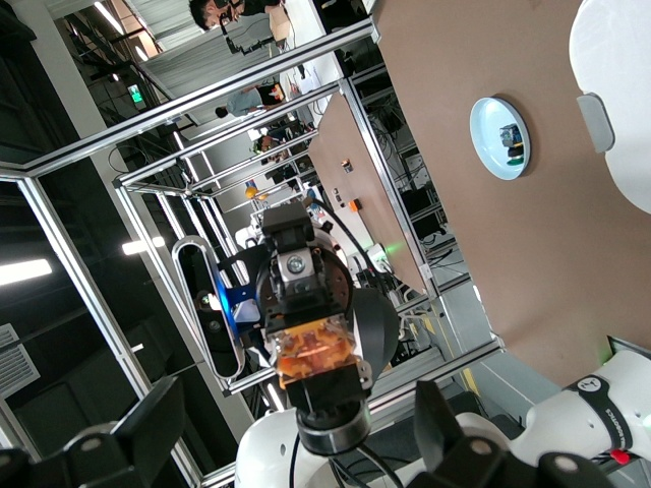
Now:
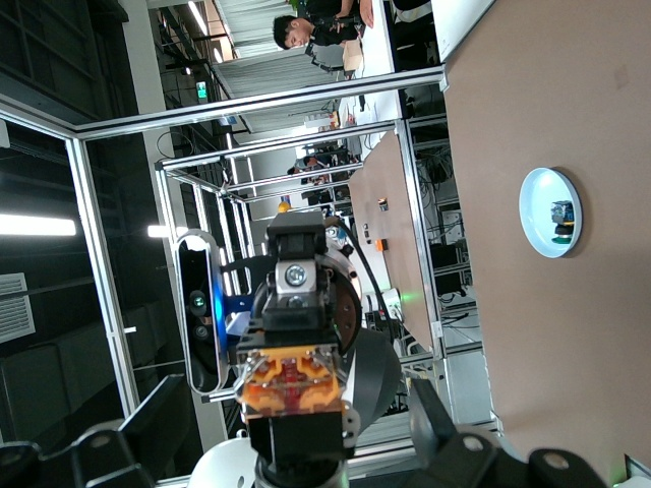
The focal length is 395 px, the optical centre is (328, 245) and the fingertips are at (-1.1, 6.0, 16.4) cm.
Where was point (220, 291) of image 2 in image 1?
[222, 286]
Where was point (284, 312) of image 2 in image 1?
[296, 297]
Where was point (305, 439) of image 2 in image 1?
[332, 389]
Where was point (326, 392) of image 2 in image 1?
[341, 351]
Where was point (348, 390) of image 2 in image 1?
[357, 346]
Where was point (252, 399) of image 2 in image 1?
[286, 368]
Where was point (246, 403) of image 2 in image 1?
[282, 372]
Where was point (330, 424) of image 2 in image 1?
[348, 375]
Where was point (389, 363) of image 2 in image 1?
[386, 314]
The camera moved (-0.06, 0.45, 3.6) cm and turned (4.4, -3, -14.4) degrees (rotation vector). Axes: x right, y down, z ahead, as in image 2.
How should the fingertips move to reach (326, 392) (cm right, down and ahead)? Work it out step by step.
In image 1: (341, 351)
Lens distortion: small
With the camera's turn undone = (341, 351) rotated by (-4.4, 3, 14.4) degrees = (331, 387)
Parallax in x = 331 - 326 = 5 px, too small to triangulate
Estimated depth: about 17.1 cm
Right of the camera = (x - centre x) * depth / focal length = (326 - 328) * 17.1 / 395 = -0.1 cm
Down from the camera = (y - centre y) * depth / focal length = (392 - 245) * 17.1 / 395 = 6.4 cm
From the fingertips = (right, down, depth) - fingertips = (-0.1, 6.4, 17.1) - (-1.1, 6.0, 16.4) = (1.0, 0.4, 0.7) cm
If I closed now, would that point be between the fingertips? maybe
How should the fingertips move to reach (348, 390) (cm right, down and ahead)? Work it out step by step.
In image 1: (357, 346)
Lens distortion: small
With the camera's turn undone = (357, 346) rotated by (-4.4, 3, 14.4) degrees = (348, 386)
Parallax in y = 386 - 390 = -4 px, too small to triangulate
Estimated depth: about 39.3 cm
Right of the camera = (x - centre x) * depth / focal length = (348 - 328) * 39.3 / 395 = 2.0 cm
Down from the camera = (y - centre y) * depth / focal length = (390 - 245) * 39.3 / 395 = 14.4 cm
From the fingertips = (right, down, depth) - fingertips = (2.0, 14.4, 39.3) - (-1.1, 6.0, 16.4) = (3.1, 8.4, 22.9) cm
If I closed now, would that point be between the fingertips? no
